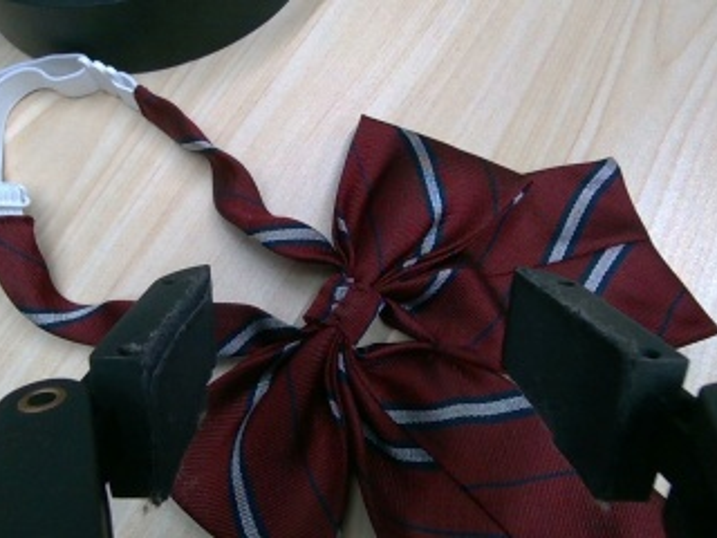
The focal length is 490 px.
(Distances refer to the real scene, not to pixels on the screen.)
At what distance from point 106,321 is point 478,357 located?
0.107 metres

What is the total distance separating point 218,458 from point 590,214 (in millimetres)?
126

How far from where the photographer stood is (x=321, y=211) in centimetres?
15.6

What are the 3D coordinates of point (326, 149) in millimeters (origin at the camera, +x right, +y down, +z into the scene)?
(-11, -41, 165)

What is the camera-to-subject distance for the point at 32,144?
16.7cm

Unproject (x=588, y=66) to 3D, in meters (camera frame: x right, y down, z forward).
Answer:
(0.080, -0.071, 0.177)

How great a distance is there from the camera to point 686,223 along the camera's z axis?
155mm

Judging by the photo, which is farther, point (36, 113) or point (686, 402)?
point (36, 113)

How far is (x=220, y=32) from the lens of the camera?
0.580 ft

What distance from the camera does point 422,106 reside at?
6.74 inches

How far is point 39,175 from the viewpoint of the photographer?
163 mm

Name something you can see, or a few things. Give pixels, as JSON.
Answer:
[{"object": "bow tie", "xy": [370, 370]}]

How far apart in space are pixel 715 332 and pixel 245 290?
0.132 m

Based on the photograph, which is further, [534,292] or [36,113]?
[36,113]

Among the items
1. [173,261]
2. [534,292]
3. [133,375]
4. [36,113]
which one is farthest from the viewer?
[36,113]

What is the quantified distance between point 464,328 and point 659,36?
5.25 inches

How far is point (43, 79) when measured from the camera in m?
0.168

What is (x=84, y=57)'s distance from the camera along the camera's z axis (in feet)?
0.535
